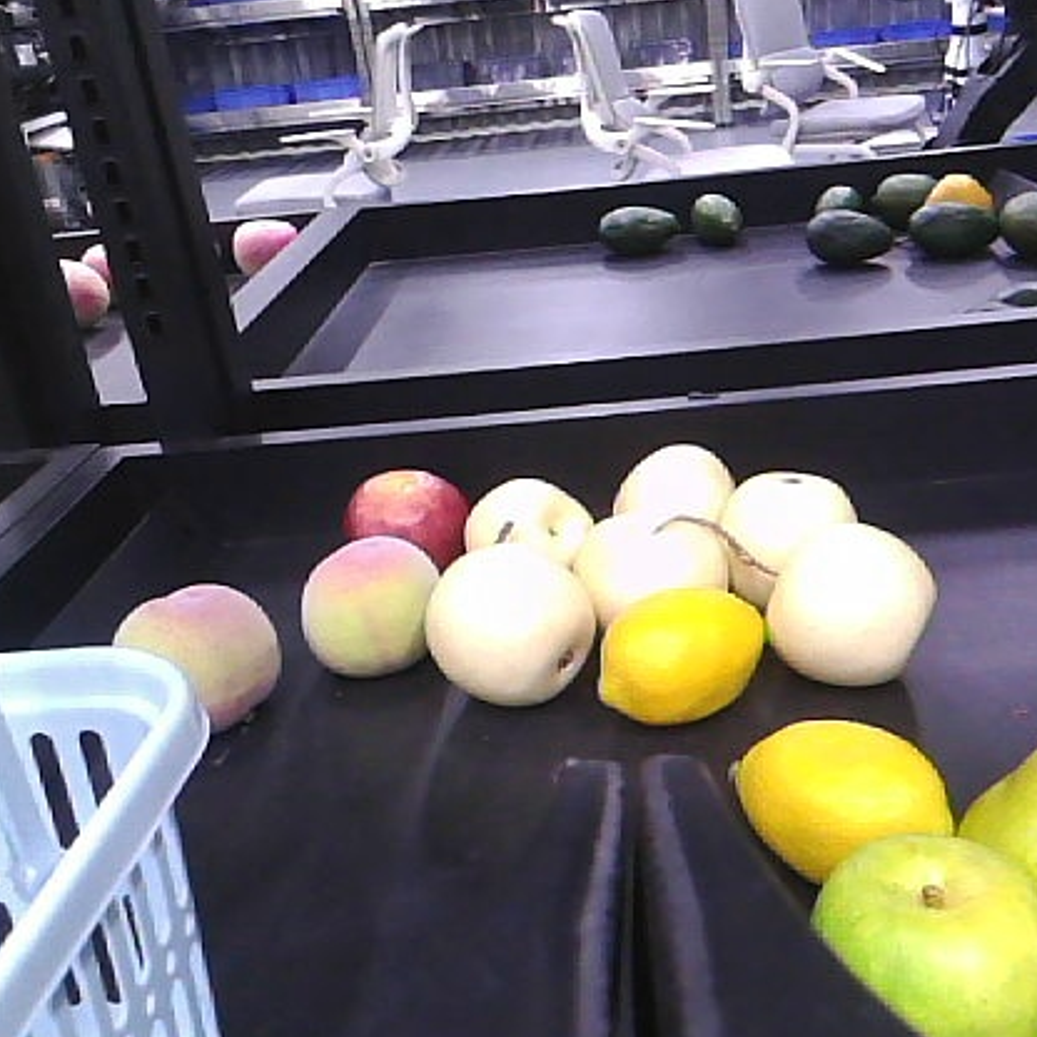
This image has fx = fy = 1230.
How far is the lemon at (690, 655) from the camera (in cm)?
61.1
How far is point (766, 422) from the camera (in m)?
0.833
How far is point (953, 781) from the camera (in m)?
0.553
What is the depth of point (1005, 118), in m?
2.451
